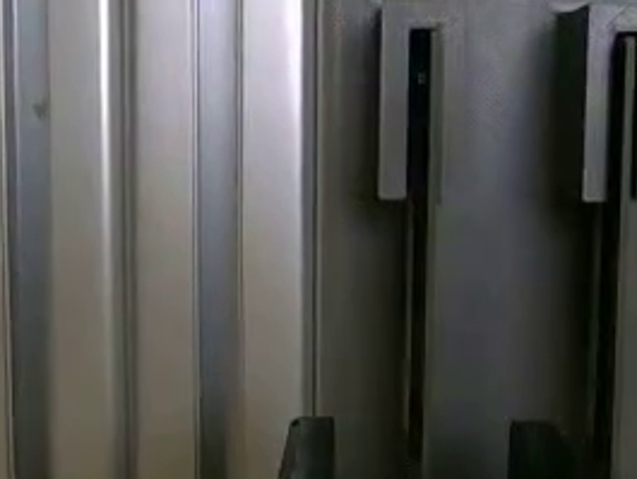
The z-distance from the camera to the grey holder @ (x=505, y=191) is 18.9 centimeters.
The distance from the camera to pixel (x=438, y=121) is 16.4 centimeters.
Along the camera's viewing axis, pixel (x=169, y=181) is 20.0 centimeters out.
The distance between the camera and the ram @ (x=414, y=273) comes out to 19.2 centimeters.
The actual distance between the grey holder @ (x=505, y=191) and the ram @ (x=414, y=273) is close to 2.5 centimeters.
